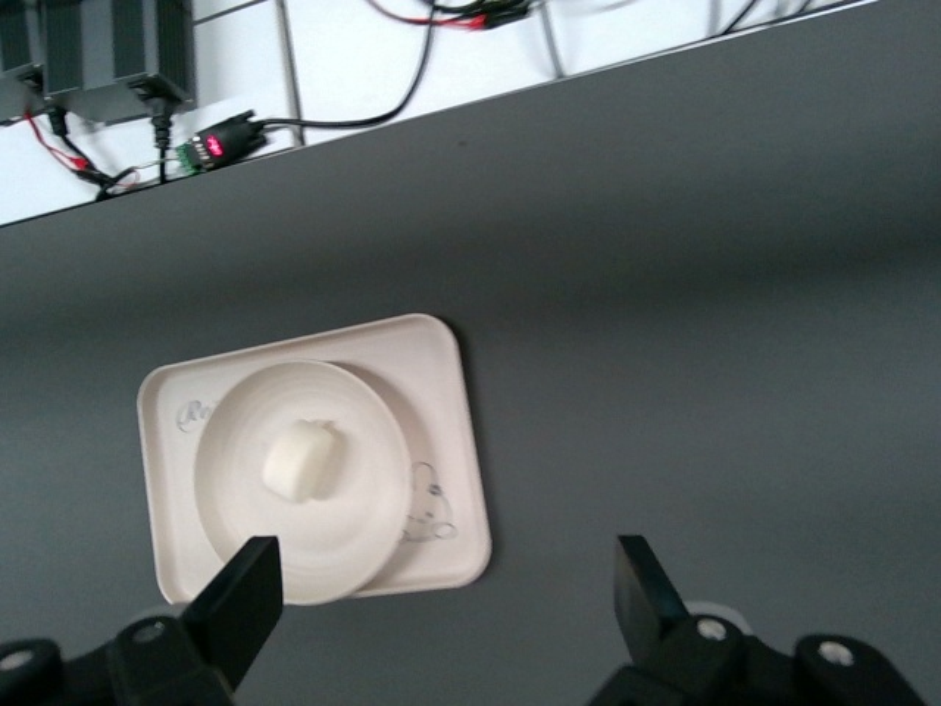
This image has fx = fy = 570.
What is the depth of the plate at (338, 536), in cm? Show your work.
Real size: about 19.5 cm
Opposite edges: (208, 419), (401, 536)
Apparent size = sqrt((401 - 208)^2 + (536 - 419)^2) = 226 px
Distance from the camera = focal length * real size / apparent size = 570 * 19.5 / 226 = 49.2 cm
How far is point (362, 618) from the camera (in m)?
0.47
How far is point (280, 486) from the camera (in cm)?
44.2
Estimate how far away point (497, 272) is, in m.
0.47
